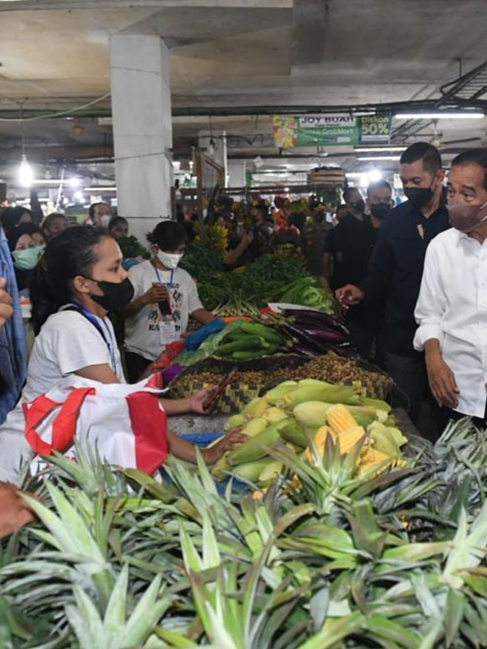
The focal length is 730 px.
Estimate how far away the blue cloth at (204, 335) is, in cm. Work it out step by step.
Opposite edges: (184, 348), (222, 319)
True size ≈ 28.0 cm
Size in the image = √((222 - 184)² + (348 - 319)²) = 48 px
Depth = focal length · true size / size in the image = 730 · 28.0 / 48 = 425.8 cm
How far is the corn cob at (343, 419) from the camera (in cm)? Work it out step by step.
Opposite edges: (331, 406), (347, 431)
True size ≈ 9.6 cm
Size in the image = √((347 - 331)² + (431 - 406)²) = 30 px
Depth = focal length · true size / size in the image = 730 · 9.6 / 30 = 233.6 cm
